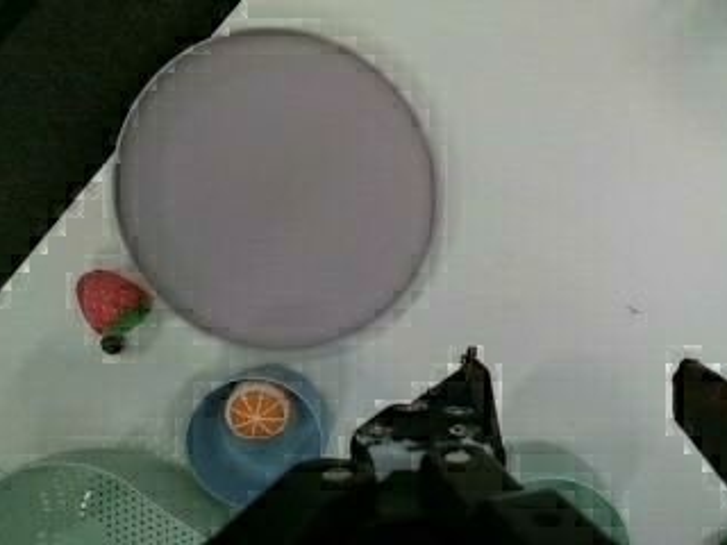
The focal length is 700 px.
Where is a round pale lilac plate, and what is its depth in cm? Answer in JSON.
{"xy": [276, 189], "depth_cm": 49.2}
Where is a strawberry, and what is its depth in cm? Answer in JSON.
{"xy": [110, 300], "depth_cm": 47.7}
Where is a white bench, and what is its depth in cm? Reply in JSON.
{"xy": [662, 205], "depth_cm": 50.6}
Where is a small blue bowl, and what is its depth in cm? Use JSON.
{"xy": [235, 466], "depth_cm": 48.4}
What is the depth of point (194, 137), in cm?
48.0
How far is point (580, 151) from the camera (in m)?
0.510
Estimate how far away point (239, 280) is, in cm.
49.1
